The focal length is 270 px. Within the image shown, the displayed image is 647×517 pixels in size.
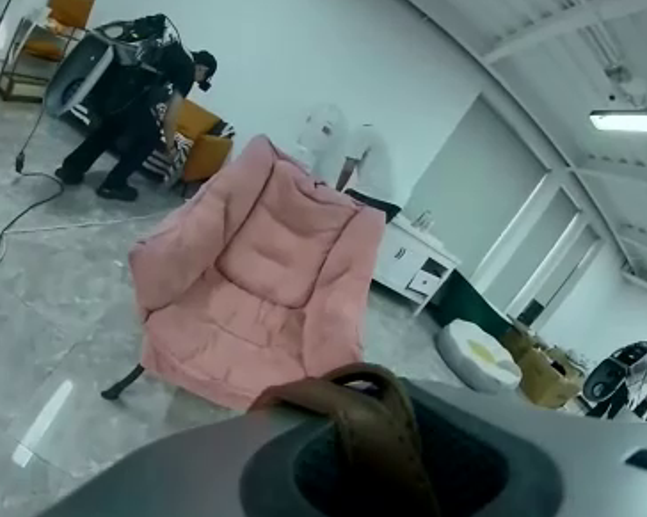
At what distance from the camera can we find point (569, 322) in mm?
3258

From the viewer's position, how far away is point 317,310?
2.771 feet

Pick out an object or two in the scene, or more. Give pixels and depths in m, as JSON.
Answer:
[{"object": "chair", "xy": [260, 278], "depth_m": 0.960}]

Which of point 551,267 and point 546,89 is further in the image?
point 551,267

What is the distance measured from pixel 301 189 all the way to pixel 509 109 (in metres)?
2.852

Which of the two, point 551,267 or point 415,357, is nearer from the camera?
point 415,357

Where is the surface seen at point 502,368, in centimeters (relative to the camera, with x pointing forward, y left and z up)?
(200.9, -159.2, -104.6)

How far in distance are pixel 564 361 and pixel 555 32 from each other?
133.75 inches

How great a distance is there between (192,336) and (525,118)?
359.2 centimetres

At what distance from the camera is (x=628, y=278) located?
2804mm

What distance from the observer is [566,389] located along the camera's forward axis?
2081mm

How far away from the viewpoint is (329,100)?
2.308 m

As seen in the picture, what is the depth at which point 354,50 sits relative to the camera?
2142 millimetres

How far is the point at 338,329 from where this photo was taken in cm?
70.0

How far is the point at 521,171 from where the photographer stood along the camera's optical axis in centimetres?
262.2

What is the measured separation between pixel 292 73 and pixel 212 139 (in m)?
0.937

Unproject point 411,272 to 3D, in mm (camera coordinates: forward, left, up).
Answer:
(2535, -858, -144)

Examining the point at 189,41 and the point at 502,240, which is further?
the point at 502,240
